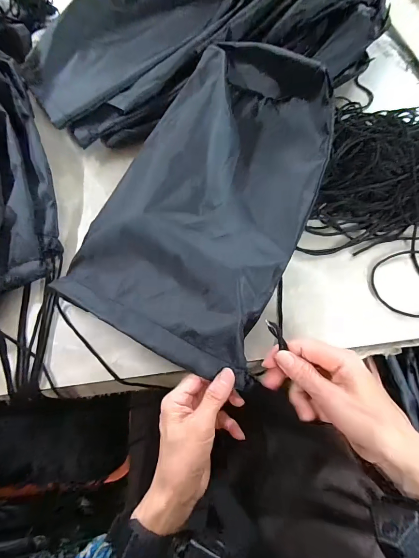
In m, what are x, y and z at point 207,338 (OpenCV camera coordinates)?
(-0.002, 0.060, 0.288)

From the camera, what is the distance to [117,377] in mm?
347

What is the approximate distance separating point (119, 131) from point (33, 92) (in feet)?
0.746

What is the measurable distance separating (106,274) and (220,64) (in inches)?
12.93

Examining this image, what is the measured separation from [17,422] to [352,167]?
2.835 ft

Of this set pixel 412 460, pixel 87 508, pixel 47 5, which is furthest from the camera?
pixel 47 5

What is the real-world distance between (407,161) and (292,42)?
238 mm

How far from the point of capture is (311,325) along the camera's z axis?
362 mm

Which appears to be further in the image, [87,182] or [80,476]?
[80,476]

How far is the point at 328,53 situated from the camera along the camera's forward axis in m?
0.424

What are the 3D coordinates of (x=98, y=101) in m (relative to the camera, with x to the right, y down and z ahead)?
(-0.186, -0.298, 0.481)

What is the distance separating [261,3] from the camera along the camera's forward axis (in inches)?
16.18

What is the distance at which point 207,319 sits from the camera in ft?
0.966

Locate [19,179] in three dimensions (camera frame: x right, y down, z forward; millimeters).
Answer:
(-281, -147, 422)

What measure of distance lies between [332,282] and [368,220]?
0.104 metres

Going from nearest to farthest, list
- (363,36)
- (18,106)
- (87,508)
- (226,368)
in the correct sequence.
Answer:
(226,368), (363,36), (18,106), (87,508)

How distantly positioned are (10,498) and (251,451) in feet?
1.867

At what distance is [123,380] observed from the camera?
346 millimetres

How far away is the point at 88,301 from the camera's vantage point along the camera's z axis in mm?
334

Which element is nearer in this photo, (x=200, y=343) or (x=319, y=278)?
(x=200, y=343)

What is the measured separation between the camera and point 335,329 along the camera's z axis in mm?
360

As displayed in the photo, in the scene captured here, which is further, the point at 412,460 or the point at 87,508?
the point at 87,508

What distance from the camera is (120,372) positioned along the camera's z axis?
34.7 centimetres
